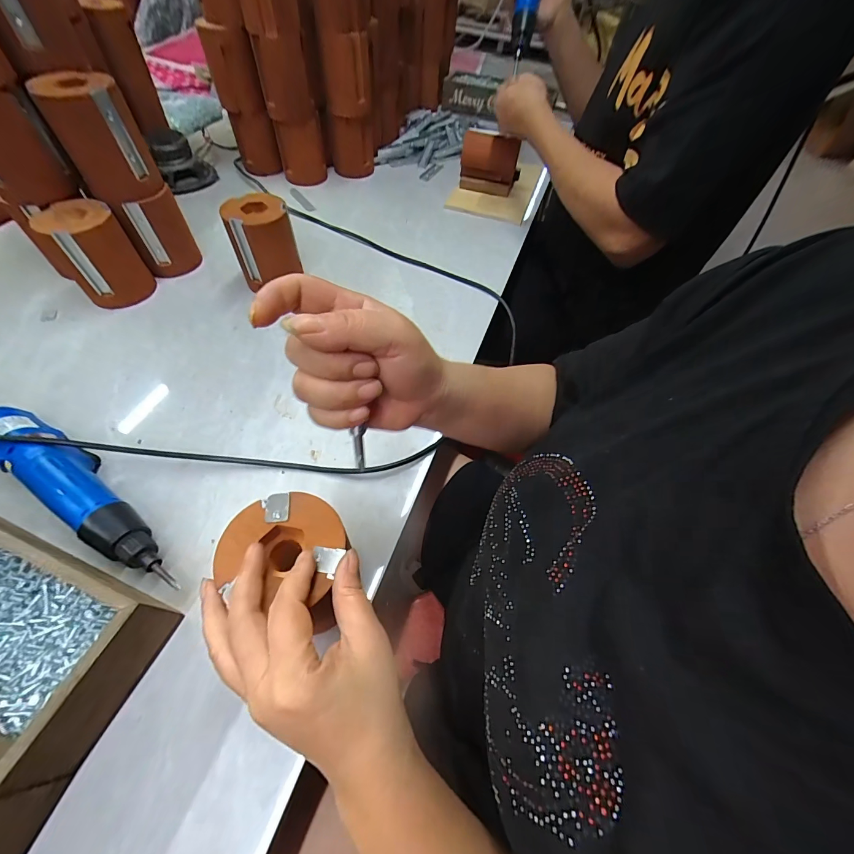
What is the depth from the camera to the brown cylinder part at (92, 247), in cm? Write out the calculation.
Edges: (57, 202), (140, 303)
Physical size parallel to the image plane ≈ 16.3 cm
Size in pixels = √((140 - 57)² + (303 - 202)²) = 131 px
Focal length ≈ 370 px
Distance = focal length × physical size / size in pixels = 370 × 16.3 / 131 = 46.0 cm
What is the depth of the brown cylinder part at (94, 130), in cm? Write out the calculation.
Edges: (60, 71), (141, 200)
Physical size parallel to the image plane ≈ 17.6 cm
Size in pixels = √((141 - 60)² + (200 - 71)²) = 152 px
Distance = focal length × physical size / size in pixels = 370 × 17.6 / 152 = 42.8 cm
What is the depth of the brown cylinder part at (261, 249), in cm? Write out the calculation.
Edges: (246, 194), (279, 277)
Physical size parallel to the image plane ≈ 12.0 cm
Size in pixels = √((279 - 246)² + (277 - 194)²) = 89 px
Distance = focal length × physical size / size in pixels = 370 × 12.0 / 89 = 49.9 cm
